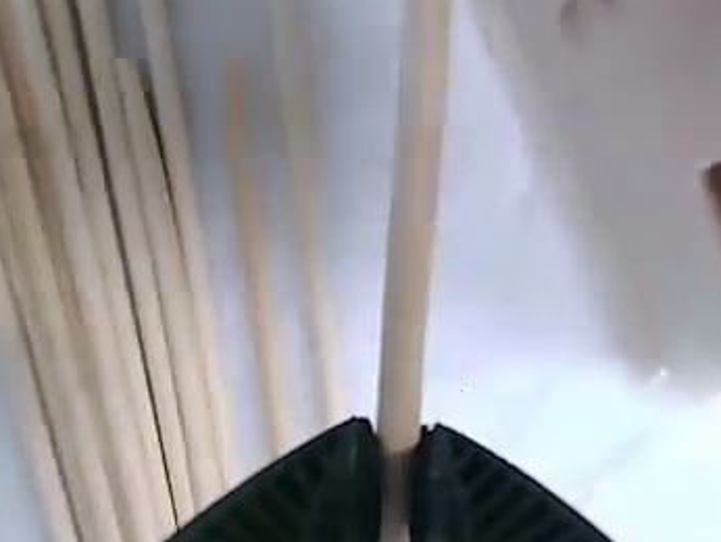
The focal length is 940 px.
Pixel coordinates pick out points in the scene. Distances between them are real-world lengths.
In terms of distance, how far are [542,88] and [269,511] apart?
13.4 centimetres

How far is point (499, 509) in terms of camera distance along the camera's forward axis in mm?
117

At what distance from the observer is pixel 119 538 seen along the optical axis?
20.3cm

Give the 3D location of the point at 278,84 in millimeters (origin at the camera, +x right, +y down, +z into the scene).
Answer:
(-18, -42, 216)

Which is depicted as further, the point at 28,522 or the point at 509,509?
the point at 28,522

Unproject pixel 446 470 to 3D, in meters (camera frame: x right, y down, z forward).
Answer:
(0.012, 0.027, 0.126)

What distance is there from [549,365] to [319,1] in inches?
3.87

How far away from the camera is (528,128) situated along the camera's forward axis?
22.1 cm

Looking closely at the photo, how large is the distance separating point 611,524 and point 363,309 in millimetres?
77

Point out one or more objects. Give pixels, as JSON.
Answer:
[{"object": "single chopstick", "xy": [415, 138]}]

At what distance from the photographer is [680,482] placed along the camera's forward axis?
21.7cm

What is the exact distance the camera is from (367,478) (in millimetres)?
132

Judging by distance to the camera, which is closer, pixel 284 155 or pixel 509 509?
pixel 509 509

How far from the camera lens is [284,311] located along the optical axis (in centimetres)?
21.1

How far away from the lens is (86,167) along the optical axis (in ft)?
0.689

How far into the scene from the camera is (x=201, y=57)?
0.704 feet

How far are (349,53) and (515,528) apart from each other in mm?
134
